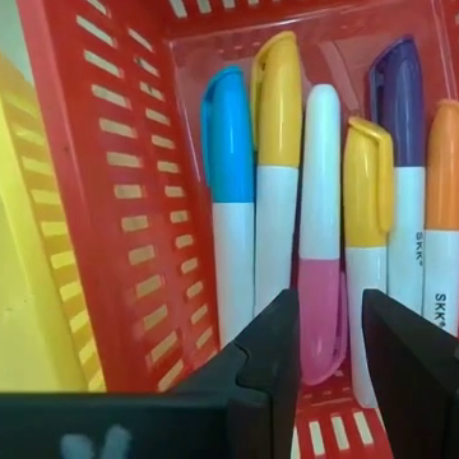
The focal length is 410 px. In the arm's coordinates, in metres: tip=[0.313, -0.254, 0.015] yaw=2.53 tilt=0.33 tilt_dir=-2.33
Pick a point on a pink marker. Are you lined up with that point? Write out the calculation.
Pink marker: pixel (320, 230)
Where the gripper would land: (325, 294)
Offset right in the image ≈ -0.002 m
Offset up in the image ≈ 0.018 m
Image right, in the arm's axes = (cos(yaw), sin(yaw)) = (cos(2.53), sin(2.53)) = (-0.819, 0.574)
Image up, in the arm's axes = (-sin(yaw), cos(yaw)) = (-0.574, -0.819)
Move = offset right · image right + offset up · image up = -0.002 · (-0.819, 0.574) + 0.018 · (-0.574, -0.819) = (-0.009, -0.016) m
Target = tip + move = (0.313, -0.254) + (-0.009, -0.016) = (0.304, -0.270) m
Length of the move = √((-0.009)² + (-0.016)²) = 0.018 m
Lined up (within 0.02 m)? 0.018 < 0.02, so yes
